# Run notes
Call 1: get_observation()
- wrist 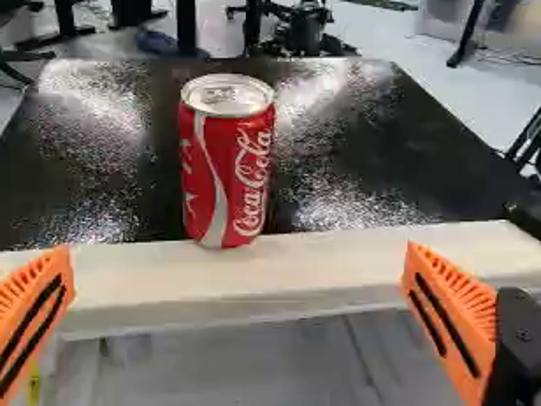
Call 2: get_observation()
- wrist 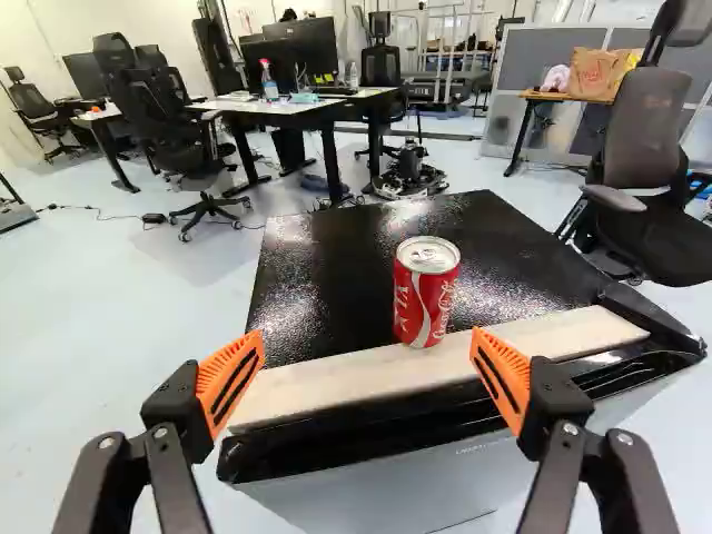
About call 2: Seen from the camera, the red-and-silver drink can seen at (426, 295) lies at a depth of 227 millimetres.
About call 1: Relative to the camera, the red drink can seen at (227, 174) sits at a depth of 246 millimetres.
